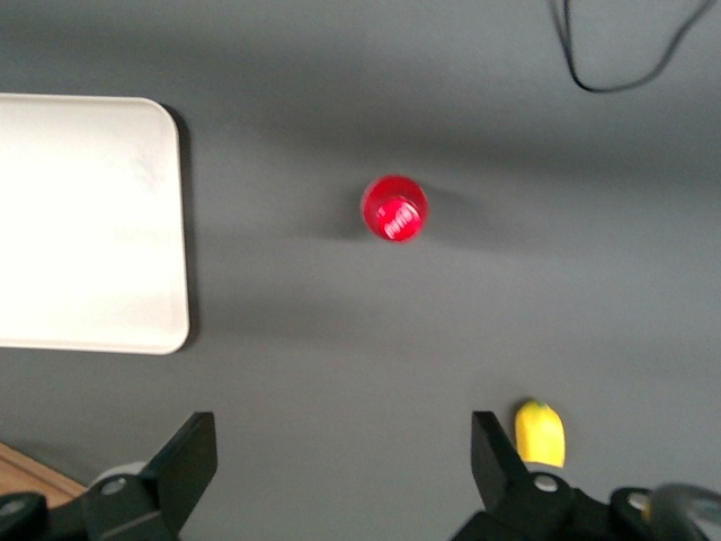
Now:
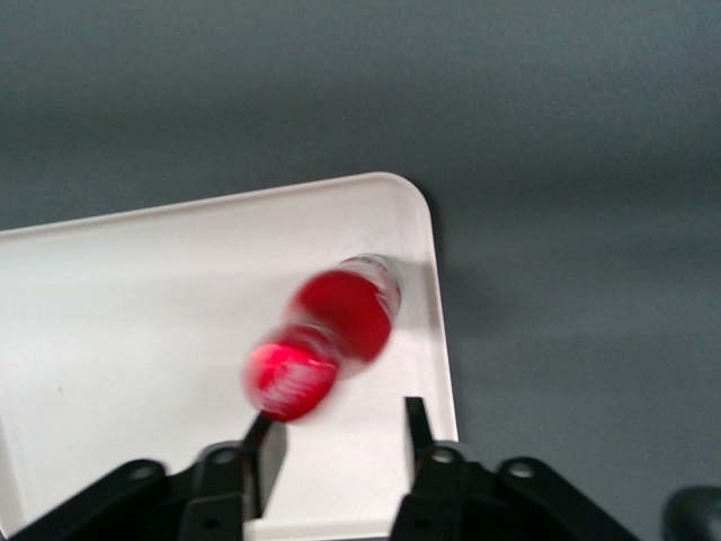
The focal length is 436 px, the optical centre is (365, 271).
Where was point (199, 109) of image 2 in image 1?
[21, 25]
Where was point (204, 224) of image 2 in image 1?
[21, 113]
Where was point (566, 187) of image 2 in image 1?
[273, 132]
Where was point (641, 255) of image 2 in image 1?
[318, 187]
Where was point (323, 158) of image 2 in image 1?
[111, 81]
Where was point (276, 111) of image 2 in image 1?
[79, 39]
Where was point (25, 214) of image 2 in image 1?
out of view
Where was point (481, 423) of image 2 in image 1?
[206, 286]
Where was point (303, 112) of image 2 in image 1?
[99, 44]
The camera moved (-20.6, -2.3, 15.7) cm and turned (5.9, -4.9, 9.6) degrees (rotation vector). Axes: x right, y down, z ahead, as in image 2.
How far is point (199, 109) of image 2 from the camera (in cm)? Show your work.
In image 1: (21, 25)
Lens distortion: small
With the camera's turn undone = (21, 25) rotated by (-5.9, 4.9, -9.6) degrees = (62, 144)
Parallax in x = 62 - 199 = -137 px
Pixels from centre = 62 - 365 = -303 px
Depth = (focal length · move right - pixels from centre · move ahead) / parallax = (436 · (-20.6) - (-303) · 15.7) / (-137) = (-8981.6 - (-4757.1)) / (-137) = -4224.5 / (-137) = 30.8 cm
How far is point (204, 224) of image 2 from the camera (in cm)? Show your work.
In image 1: (21, 113)
Lens distortion: small
With the camera's turn undone = (21, 113) rotated by (-5.9, 4.9, -9.6) degrees = (69, 221)
Parallax in x = 69 - 204 = -135 px
Pixels from centre = 69 - 365 = -296 px
Depth = (focal length · move right - pixels from centre · move ahead) / parallax = (436 · (-20.6) - (-296) · 15.7) / (-135) = (-8981.6 - (-4647.2)) / (-135) = -4334.4 / (-135) = 32.1 cm
